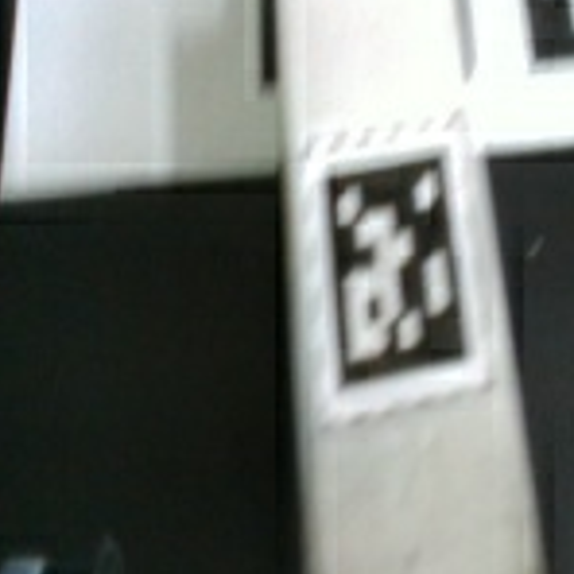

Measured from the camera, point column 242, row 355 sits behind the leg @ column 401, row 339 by 31 mm.
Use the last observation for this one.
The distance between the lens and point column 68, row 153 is 127 mm.
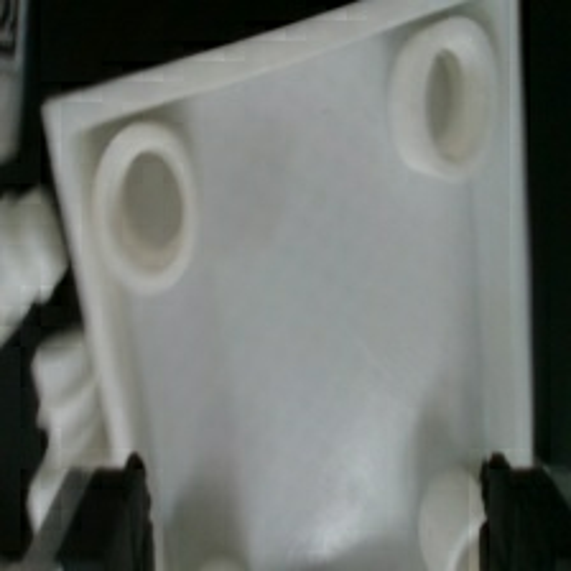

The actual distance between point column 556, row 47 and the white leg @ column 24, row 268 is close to 221 mm.
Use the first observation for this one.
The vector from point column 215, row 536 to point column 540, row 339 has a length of 65 mm.
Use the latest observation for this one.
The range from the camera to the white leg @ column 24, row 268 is 140 mm.
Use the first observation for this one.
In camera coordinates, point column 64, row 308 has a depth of 120 mm.
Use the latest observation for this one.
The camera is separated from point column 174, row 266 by 144 mm.
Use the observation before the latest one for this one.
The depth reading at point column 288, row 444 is 113 mm.
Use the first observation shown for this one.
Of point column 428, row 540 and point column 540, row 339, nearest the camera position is point column 428, row 540.
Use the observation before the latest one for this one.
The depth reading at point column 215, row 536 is 109 mm.
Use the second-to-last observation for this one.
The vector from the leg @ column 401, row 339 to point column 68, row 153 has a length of 75 mm.
